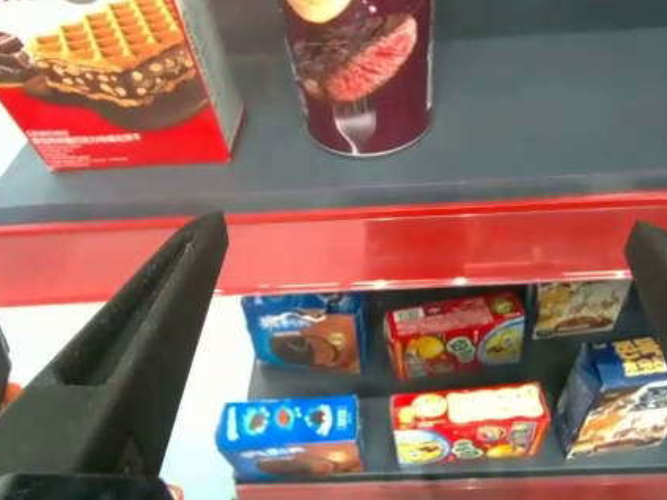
Q: Which is the far one, pixel (576, 371) or pixel (647, 38)?
A: It would be pixel (576, 371).
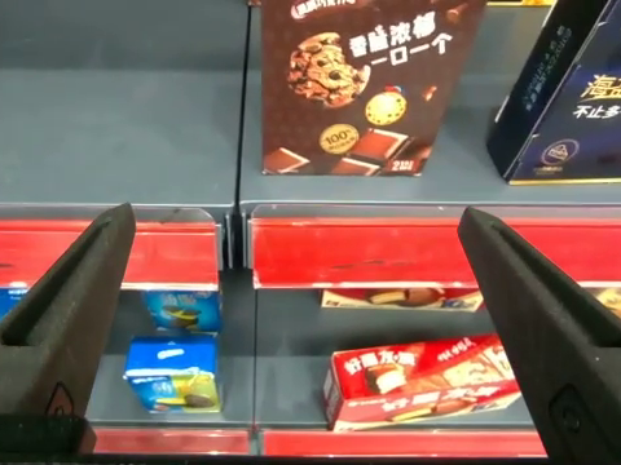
Q: Which is the far one, pixel (428, 177) or the brown cookie box near (362, 78)?
A: It would be pixel (428, 177).
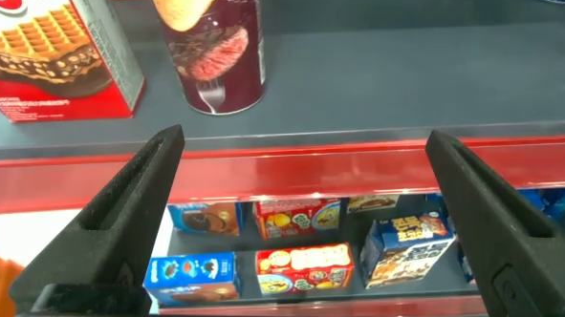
Q: Which is the far one, pixel (325, 30) or the maroon can near (213, 43)?
A: It would be pixel (325, 30).
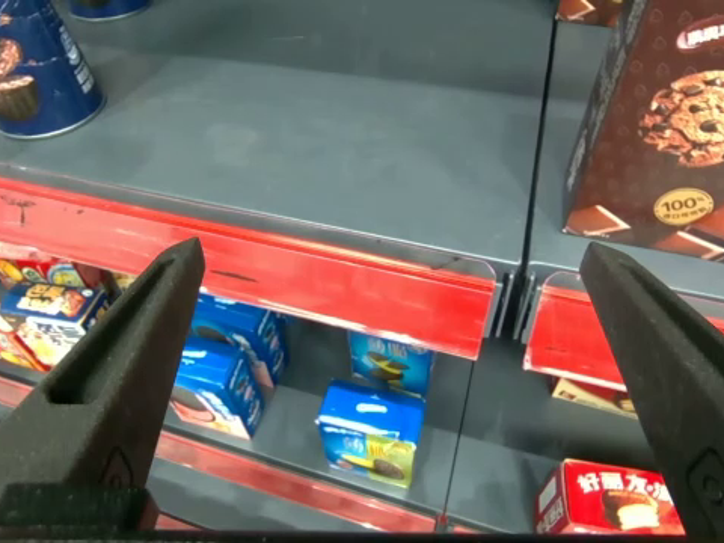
Q: Which is the far one, pixel (50, 264) or pixel (76, 133)?
A: It would be pixel (50, 264).
